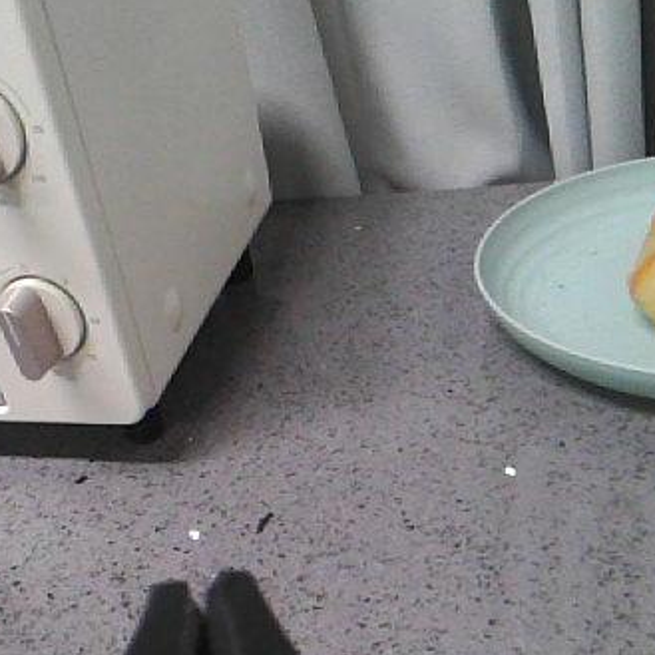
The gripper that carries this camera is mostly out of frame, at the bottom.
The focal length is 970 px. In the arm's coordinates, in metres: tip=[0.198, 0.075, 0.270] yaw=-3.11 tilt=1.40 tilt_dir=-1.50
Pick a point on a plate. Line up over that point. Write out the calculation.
Plate: at (554, 261)
Spot straight below the gripper: below the image
Error right in the image ≈ 0.147 m
Error up in the image ≈ 0.355 m
Image right, in the arm's axes = (cos(yaw), sin(yaw)) = (cos(-3.11), sin(-3.11)) = (-1.000, -0.032)
Image up, in the arm's axes = (-sin(yaw), cos(yaw)) = (0.032, -1.000)
Move = error right × image right + error up × image up = 0.147 × (-1.000, -0.032) + 0.355 × (0.032, -1.000) = (-0.136, -0.360) m
Target = tip + move = (0.198, 0.075) + (-0.136, -0.360) = (0.062, -0.285) m
Distance to move = √((-0.136)² + (-0.360)²) = 0.385 m
Lined up before moving (within 0.02 m)? 0.385 ≥ 0.02, so no
